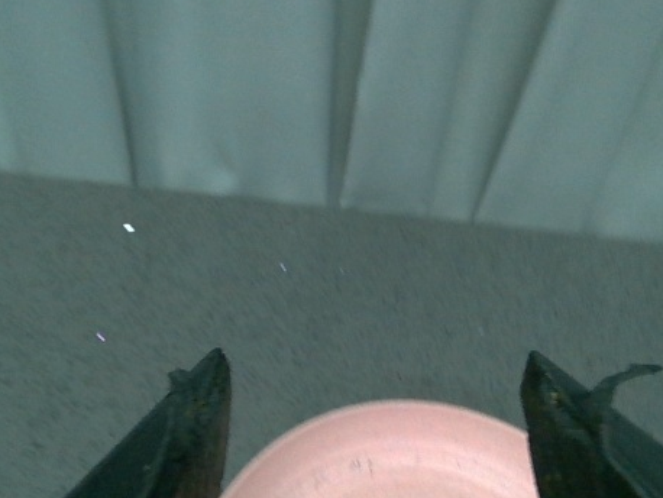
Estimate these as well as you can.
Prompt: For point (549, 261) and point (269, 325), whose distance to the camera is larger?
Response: point (549, 261)

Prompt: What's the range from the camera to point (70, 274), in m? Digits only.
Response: 0.44

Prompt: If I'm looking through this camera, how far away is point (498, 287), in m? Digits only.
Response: 0.47

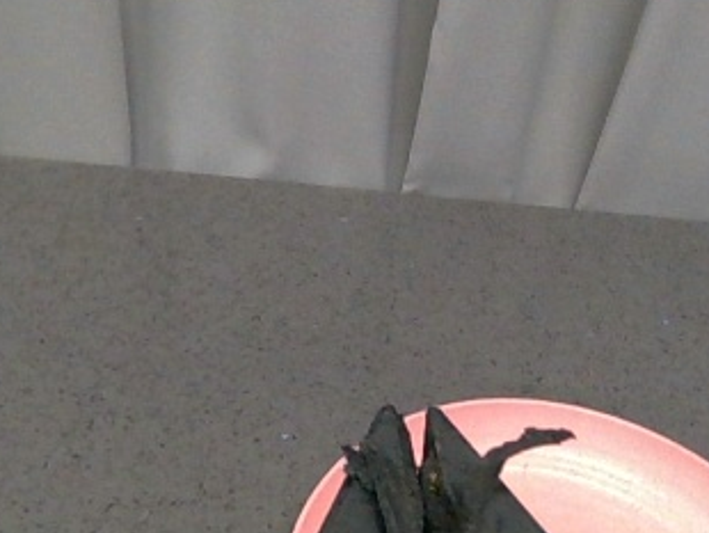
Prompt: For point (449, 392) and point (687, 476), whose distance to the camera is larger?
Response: point (449, 392)

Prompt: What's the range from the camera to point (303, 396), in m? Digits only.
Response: 0.48

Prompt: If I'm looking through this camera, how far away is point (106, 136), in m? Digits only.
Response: 0.66

